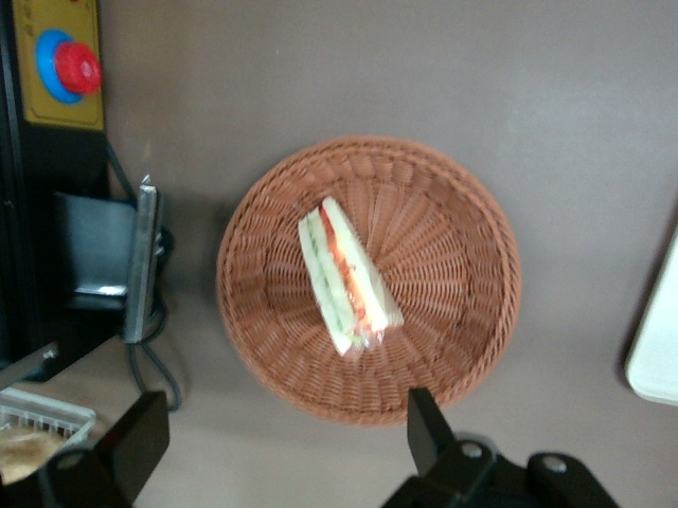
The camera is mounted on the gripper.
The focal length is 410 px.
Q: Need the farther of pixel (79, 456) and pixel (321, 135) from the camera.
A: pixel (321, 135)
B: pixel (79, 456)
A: A
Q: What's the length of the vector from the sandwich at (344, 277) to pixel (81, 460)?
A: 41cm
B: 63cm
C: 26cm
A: C
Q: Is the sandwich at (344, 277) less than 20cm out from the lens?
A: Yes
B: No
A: B
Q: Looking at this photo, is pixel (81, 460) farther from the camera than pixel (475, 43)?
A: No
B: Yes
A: A
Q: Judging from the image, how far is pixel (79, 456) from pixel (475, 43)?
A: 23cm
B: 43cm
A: B
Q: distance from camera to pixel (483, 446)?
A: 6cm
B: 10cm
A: B
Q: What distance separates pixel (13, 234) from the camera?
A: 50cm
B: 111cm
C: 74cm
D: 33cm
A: D
